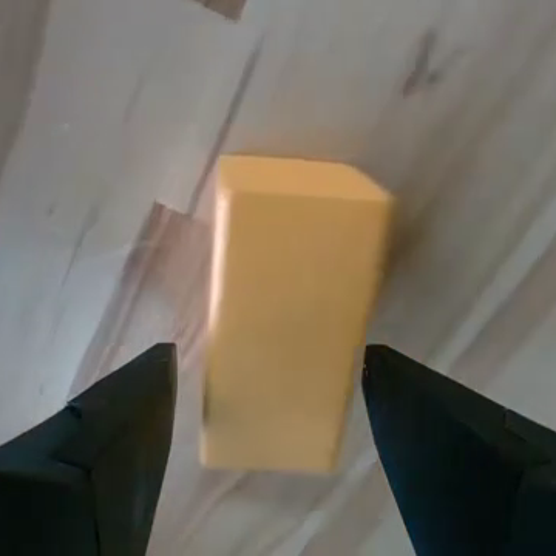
Operator: The orange bar block at column 284, row 315 within 0.4 inches of the fingers' ends?
Robot: No
